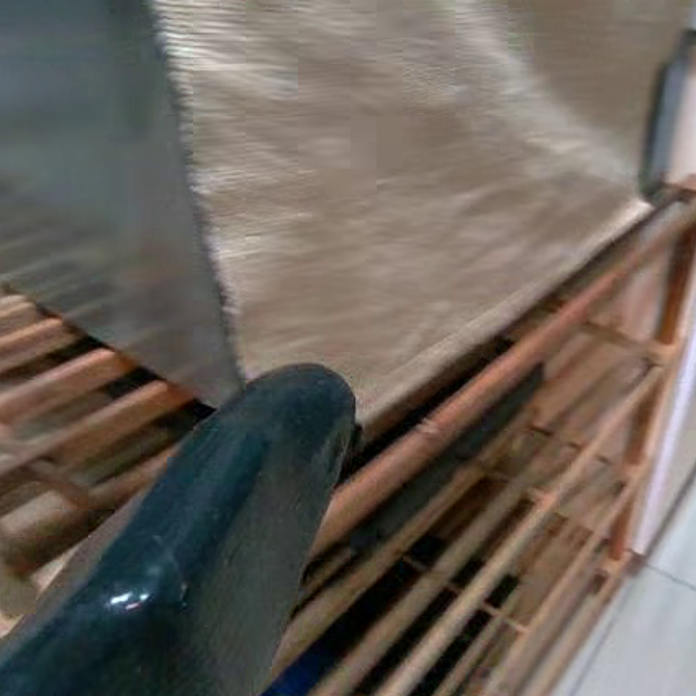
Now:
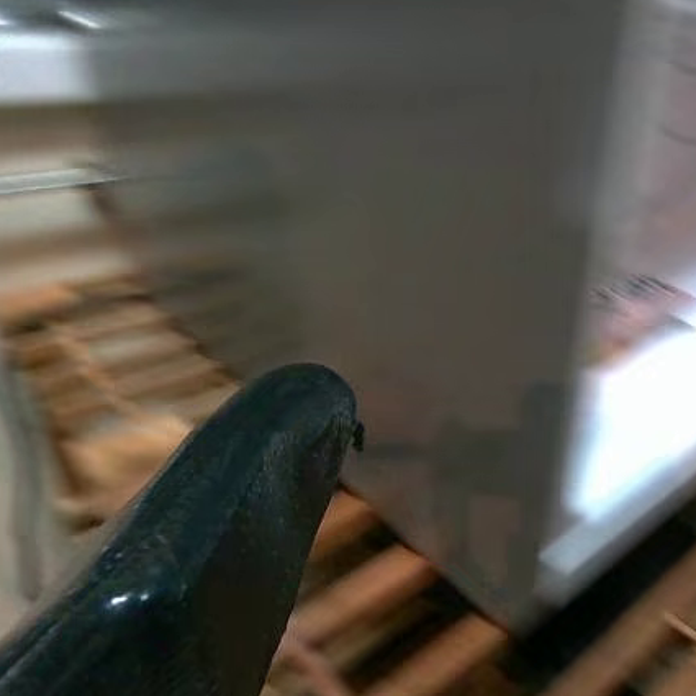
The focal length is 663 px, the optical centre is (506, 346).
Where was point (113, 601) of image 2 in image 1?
on the gripper
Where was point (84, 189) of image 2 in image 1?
out of view
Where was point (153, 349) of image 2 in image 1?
out of view
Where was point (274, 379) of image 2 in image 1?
on the gripper
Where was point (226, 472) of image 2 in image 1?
on the gripper
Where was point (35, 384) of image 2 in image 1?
out of view
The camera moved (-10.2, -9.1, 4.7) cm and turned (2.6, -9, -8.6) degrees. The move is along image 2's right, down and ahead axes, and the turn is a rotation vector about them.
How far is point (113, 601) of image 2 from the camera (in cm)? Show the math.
Match in image 1: it moves with the camera, so can't triangulate
Depth ≈ 5.4 cm
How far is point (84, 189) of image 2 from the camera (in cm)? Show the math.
Match in image 1: out of view, so can't triangulate
Depth ≈ 46.0 cm
